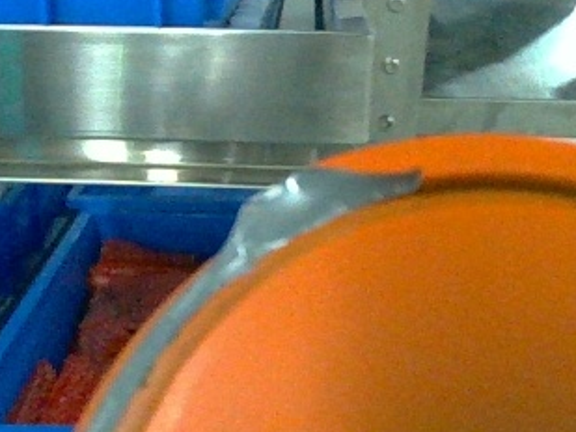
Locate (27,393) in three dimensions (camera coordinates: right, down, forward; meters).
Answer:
(-0.285, 0.194, 0.836)

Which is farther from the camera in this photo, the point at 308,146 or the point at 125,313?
the point at 125,313

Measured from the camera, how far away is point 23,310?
871 mm

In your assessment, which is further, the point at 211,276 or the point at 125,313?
the point at 125,313

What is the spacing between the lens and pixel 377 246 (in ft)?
0.419

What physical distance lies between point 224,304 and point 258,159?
1.138 ft

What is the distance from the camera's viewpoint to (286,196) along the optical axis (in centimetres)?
13.2

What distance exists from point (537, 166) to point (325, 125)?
323 mm

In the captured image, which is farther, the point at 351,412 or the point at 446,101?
the point at 446,101

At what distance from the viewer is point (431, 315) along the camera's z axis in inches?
4.83

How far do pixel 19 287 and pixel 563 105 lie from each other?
88.1 centimetres

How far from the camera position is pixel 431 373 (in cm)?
11.9

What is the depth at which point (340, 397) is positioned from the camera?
0.385 ft

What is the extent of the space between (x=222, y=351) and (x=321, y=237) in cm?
2.5

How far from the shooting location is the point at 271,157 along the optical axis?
1.524ft

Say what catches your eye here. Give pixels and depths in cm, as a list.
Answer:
- orange cap [487,391]: 11.8 cm

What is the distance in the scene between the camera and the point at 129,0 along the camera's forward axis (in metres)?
0.422

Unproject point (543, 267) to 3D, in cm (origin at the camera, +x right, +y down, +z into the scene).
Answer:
(4.2, 0.8, 12.5)
